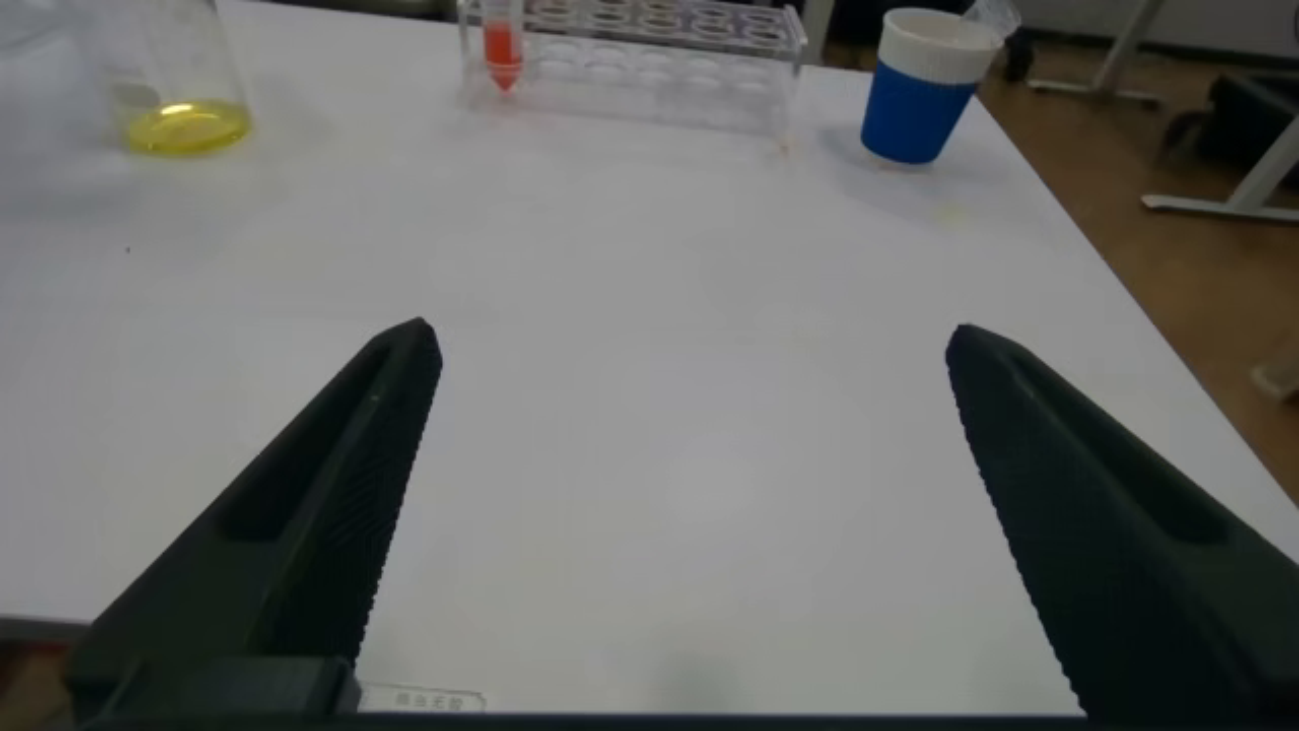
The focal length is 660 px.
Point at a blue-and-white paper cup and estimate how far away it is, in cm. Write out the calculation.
Location: (940, 49)
Opposite edges: (874, 77), (968, 97)
Size in pixels = √((968 − 874)² + (97 − 77)²) = 96 px
Physical size ≈ 6.2 cm
Distance = focal length × physical size ÷ size in pixels = 660 × 6.2 ÷ 96 = 42.6 cm
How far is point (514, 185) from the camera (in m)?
0.420
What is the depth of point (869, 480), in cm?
27.7
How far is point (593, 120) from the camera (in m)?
0.493
